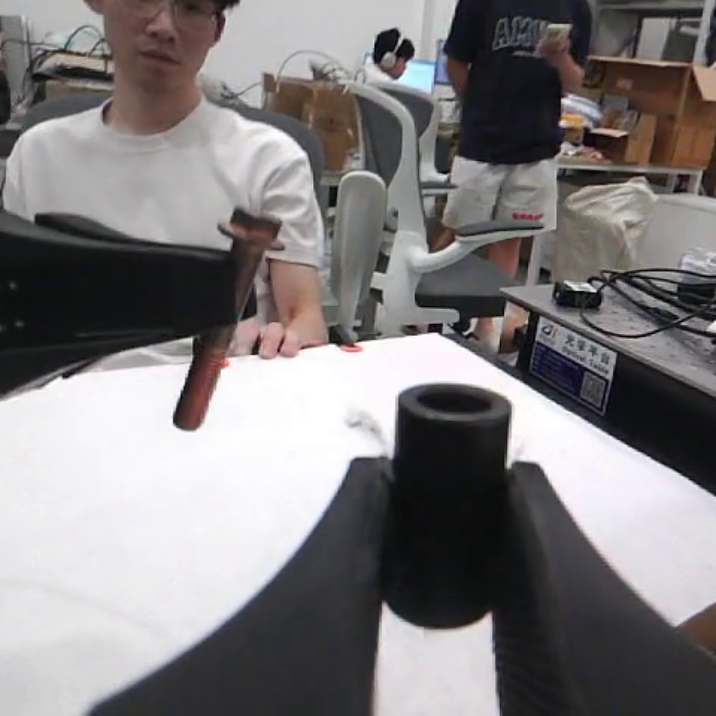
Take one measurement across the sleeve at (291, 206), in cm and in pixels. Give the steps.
Real size ≈ 13.5 cm
Opposite edges: (285, 158), (298, 263)
Size in the image = √((298 - 285)² + (263 - 158)²) = 106 px
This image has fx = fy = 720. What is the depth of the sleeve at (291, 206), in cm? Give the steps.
Depth = focal length · real size / size in the image = 720 · 13.5 / 106 = 91.7 cm
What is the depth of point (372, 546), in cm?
9.0
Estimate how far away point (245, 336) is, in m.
0.732
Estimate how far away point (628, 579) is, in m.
0.451
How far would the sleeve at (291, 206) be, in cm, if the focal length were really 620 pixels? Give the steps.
Depth = focal length · real size / size in the image = 620 · 13.5 / 106 = 79.0 cm
